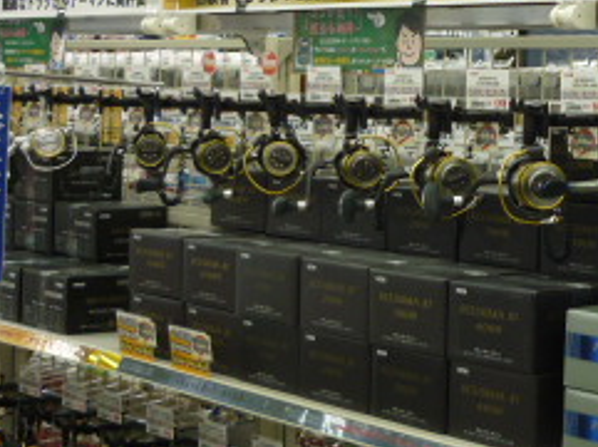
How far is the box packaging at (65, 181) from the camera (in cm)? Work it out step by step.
Endpoints: (11, 178), (120, 174)
Physical span: about 20.7 cm
Apparent span = sqrt((120 - 11)^2 + (178 - 174)^2) = 109 px
Focal length: about 1510 px
Depth = focal length * physical span / apparent span = 1510 * 20.7 / 109 = 286.8 cm
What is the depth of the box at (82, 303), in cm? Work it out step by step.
Endpoints: (20, 297), (129, 301)
Physical span: about 18.1 cm
Apparent span = sqrt((129 - 20)^2 + (301 - 297)^2) = 109 px
Depth = focal length * physical span / apparent span = 1510 * 18.1 / 109 = 250.7 cm
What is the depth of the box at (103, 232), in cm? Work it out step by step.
Endpoints: (54, 225), (166, 225)
Physical span: about 20.3 cm
Apparent span = 166 - 54 = 112 px
Depth = focal length * physical span / apparent span = 1510 * 20.3 / 112 = 273.7 cm
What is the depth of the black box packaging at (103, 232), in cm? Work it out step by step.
Endpoints: (54, 225), (166, 225)
Physical span: about 20.3 cm
Apparent span = 166 - 54 = 112 px
Depth = focal length * physical span / apparent span = 1510 * 20.3 / 112 = 273.7 cm
